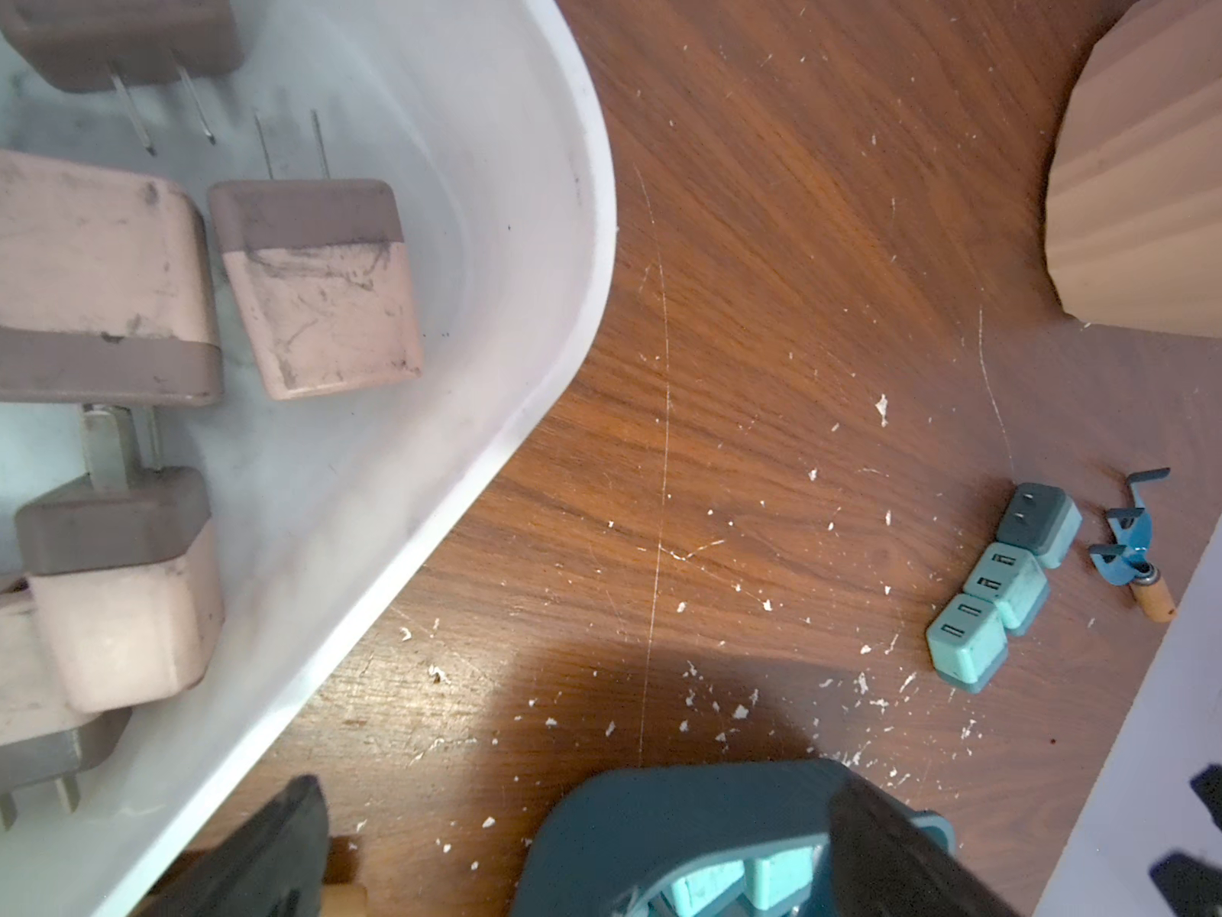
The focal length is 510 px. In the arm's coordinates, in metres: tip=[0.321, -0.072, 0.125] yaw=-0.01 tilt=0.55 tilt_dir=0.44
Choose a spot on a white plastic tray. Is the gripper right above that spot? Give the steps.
White plastic tray: pixel (451, 97)
Where the gripper would land: (433, 570)
Offset right in the image ≈ 0.009 m
Offset up in the image ≈ 0.133 m
Image right, in the arm's axes = (cos(yaw), sin(yaw)) = (cos(-0.01), sin(-0.01)) = (1.000, -0.010)
Image up, in the arm's axes = (-sin(yaw), cos(yaw)) = (0.010, 1.000)
Move = offset right × image right + offset up × image up = 0.009 × (1.000, -0.010) + 0.133 × (0.010, 1.000) = (0.010, 0.133) m
Target = tip + move = (0.321, -0.072) + (0.010, 0.133) = (0.331, 0.061) m
Length of the move = √(0.010² + 0.133²) = 0.133 m
Lined up (within 0.02 m)? 0.133 ≥ 0.02, so no
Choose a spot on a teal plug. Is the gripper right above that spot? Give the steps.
Teal plug: pixel (965, 638)
Where the gripper would land: (433, 570)
Offset right in the image ≈ 0.314 m
Offset up in the image ≈ -0.093 m
Image right, in the arm's axes = (cos(yaw), sin(yaw)) = (cos(-0.01), sin(-0.01)) = (1.000, -0.010)
Image up, in the arm's axes = (-sin(yaw), cos(yaw)) = (0.010, 1.000)
Move = offset right × image right + offset up × image up = 0.314 × (1.000, -0.010) + (-0.093) × (0.010, 1.000) = (0.313, -0.096) m
Target = tip + move = (0.321, -0.072) + (0.313, -0.096) = (0.634, -0.168) m
Length of the move = √(0.313² + (-0.096)²) = 0.327 m
Lined up (within 0.02 m)? 0.327 ≥ 0.02, so no
